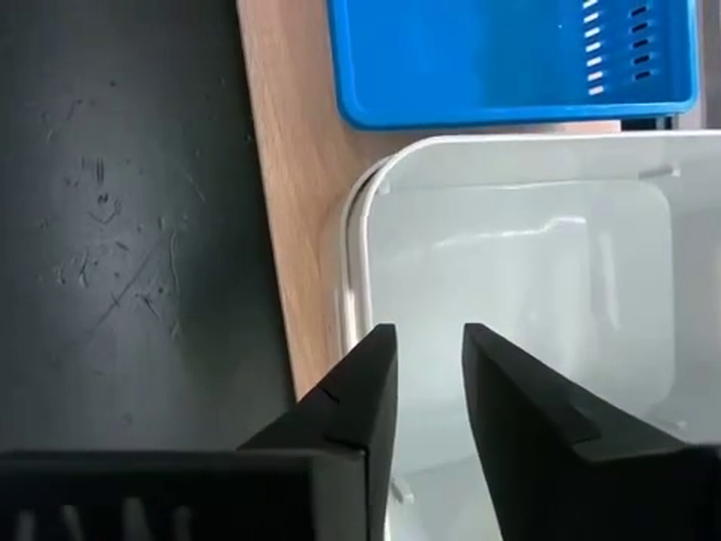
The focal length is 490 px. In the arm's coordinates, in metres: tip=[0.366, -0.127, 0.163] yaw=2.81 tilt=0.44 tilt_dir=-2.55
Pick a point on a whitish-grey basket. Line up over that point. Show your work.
Whitish-grey basket: pixel (577, 301)
Spot straight below the gripper: (328, 298)
Error right in the picture ~ 0.134 m
Error up in the picture ~ 0.000 m
Picture right, in the arm's axes = (cos(yaw), sin(yaw)) = (cos(2.81), sin(2.81)) = (-0.946, 0.326)
Picture up, in the arm's axes = (-sin(yaw), cos(yaw)) = (-0.326, -0.946)
Move = error right * picture right + error up * picture up = 0.134 * (-0.946, 0.326) + 0.000 * (-0.326, -0.946) = (-0.127, 0.044) m
New position = tip + move = (0.366, -0.127) + (-0.127, 0.044) = (0.239, -0.083) m
Length of the move = sqrt((-0.127)**2 + 0.044**2) = 0.134 m
Lined up already (within 0.02 m)? 0.134 >= 0.02, so no
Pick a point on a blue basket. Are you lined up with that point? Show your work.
Blue basket: pixel (509, 60)
Spot straight below the gripper: (328, 298)
Error right in the picture ~ 0.089 m
Error up in the picture ~ 0.128 m
Picture right, in the arm's axes = (cos(yaw), sin(yaw)) = (cos(2.81), sin(2.81)) = (-0.946, 0.326)
Picture up, in the arm's axes = (-sin(yaw), cos(yaw)) = (-0.326, -0.946)
Move = error right * picture right + error up * picture up = 0.089 * (-0.946, 0.326) + 0.128 * (-0.326, -0.946) = (-0.126, -0.092) m
New position = tip + move = (0.366, -0.127) + (-0.126, -0.092) = (0.240, -0.219) m
Length of the move = sqrt((-0.126)**2 + (-0.092)**2) = 0.156 m
Lined up (within 0.02 m)? 0.156 >= 0.02, so no
